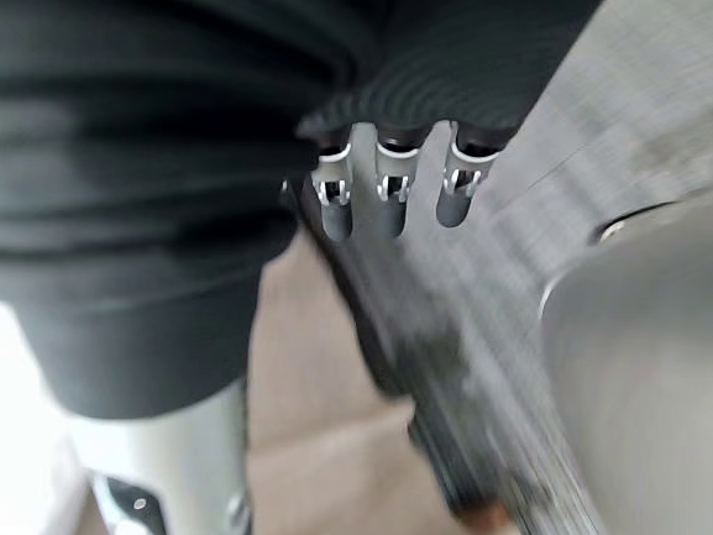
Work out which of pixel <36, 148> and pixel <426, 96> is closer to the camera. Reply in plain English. Pixel <36, 148> is closer to the camera.
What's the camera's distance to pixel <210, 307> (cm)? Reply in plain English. Close to 5.9 cm.
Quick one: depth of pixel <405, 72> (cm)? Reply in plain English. Pixel <405, 72> sits about 7.1 cm away.
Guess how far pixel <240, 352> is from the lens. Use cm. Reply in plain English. 6.7 cm or so.
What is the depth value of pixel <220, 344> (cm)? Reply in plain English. I'd say 6.3 cm.
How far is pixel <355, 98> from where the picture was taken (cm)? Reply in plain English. Approximately 7.5 cm.
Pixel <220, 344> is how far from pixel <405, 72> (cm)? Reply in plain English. About 6.0 cm.
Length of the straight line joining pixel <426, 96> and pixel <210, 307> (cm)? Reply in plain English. About 6.0 cm apart.
